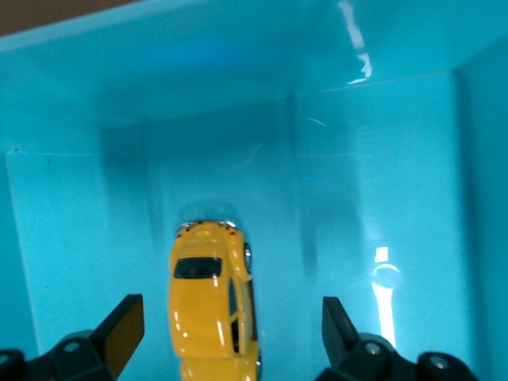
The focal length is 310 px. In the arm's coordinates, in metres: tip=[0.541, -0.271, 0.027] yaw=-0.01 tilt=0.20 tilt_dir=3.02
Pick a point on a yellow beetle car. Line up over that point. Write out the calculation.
Yellow beetle car: at (212, 317)
Going straight down, the gripper lands at: (240, 294)
Error right in the picture ≈ -0.013 m
Error up in the picture ≈ -0.007 m
Picture right, in the arm's axes = (cos(yaw), sin(yaw)) = (cos(-0.01), sin(-0.01)) = (1.000, -0.010)
Picture up, in the arm's axes = (-sin(yaw), cos(yaw)) = (0.010, 1.000)
Move = error right * picture right + error up * picture up = -0.013 * (1.000, -0.010) + (-0.007) * (0.010, 1.000) = (-0.013, -0.007) m
New position = tip + move = (0.541, -0.271) + (-0.013, -0.007) = (0.528, -0.278) m
Distance to move = sqrt((-0.013)^2 + (-0.007)^2) = 0.015 m
Lined up to begin with (within 0.02 m)? 0.015 < 0.02, so yes
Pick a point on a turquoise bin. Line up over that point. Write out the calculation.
Turquoise bin: at (337, 127)
Going straight down, the gripper lands at: (240, 294)
Error right in the picture ≈ 0.053 m
Error up in the picture ≈ 0.095 m
Picture right, in the arm's axes = (cos(yaw), sin(yaw)) = (cos(-0.01), sin(-0.01)) = (1.000, -0.010)
Picture up, in the arm's axes = (-sin(yaw), cos(yaw)) = (0.010, 1.000)
Move = error right * picture right + error up * picture up = 0.053 * (1.000, -0.010) + 0.095 * (0.010, 1.000) = (0.054, 0.094) m
New position = tip + move = (0.541, -0.271) + (0.054, 0.094) = (0.595, -0.177) m
Distance to move = sqrt(0.054^2 + 0.094^2) = 0.108 m
Lined up to begin with (within 0.02 m)? 0.108 >= 0.02, so no
